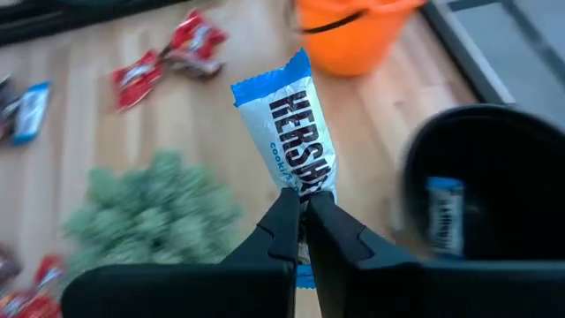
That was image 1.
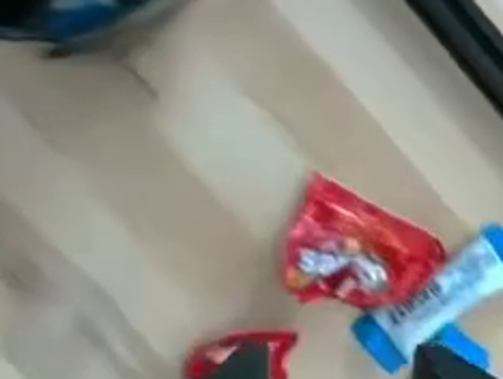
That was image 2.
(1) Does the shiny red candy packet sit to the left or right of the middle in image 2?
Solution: right
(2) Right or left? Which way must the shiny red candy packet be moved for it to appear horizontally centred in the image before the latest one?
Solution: right
